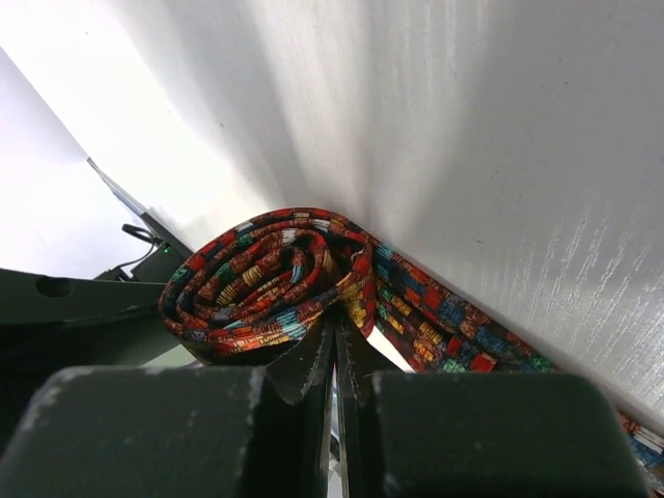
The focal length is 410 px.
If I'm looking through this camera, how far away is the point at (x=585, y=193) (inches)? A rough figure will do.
3 in.

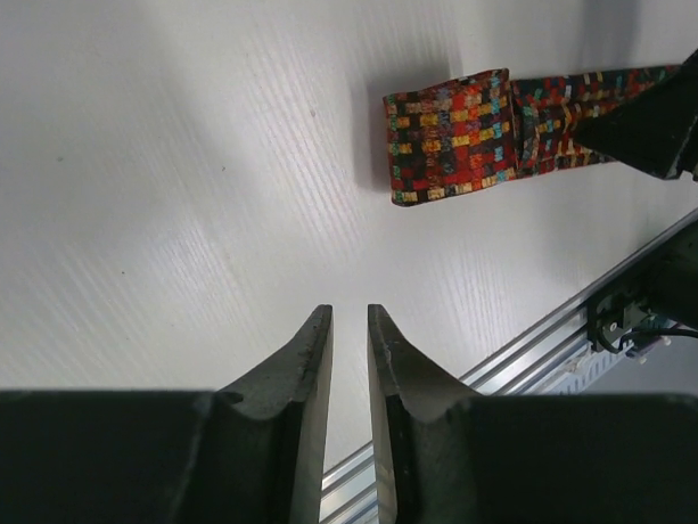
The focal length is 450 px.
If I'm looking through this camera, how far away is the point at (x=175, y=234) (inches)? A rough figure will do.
9 in.

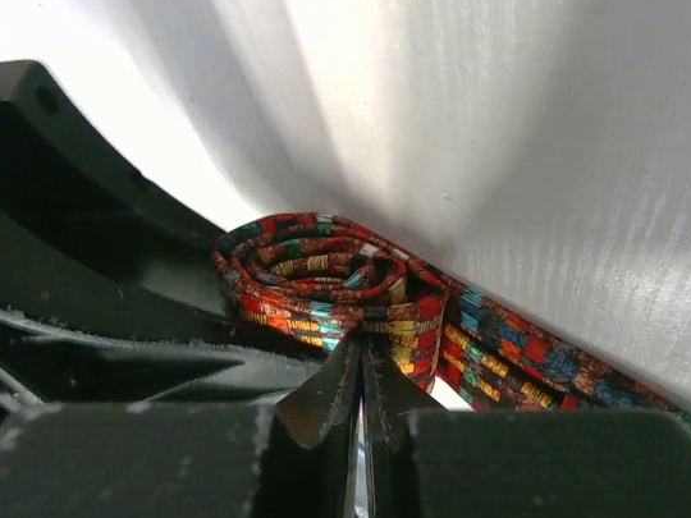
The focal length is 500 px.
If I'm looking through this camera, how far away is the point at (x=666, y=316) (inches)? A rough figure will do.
4 in.

